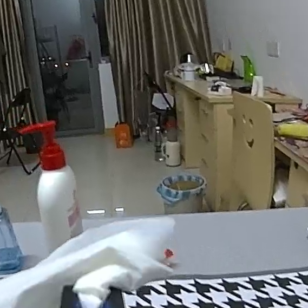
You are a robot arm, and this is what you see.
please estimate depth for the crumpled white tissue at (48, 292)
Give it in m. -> 0.11 meters
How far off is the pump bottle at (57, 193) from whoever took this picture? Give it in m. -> 0.35 meters
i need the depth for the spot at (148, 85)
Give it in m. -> 3.32 meters
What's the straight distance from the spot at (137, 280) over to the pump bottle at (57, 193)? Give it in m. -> 0.25 meters
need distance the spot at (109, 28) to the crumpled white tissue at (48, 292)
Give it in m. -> 3.81 meters
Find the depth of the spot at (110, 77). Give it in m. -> 3.82 meters
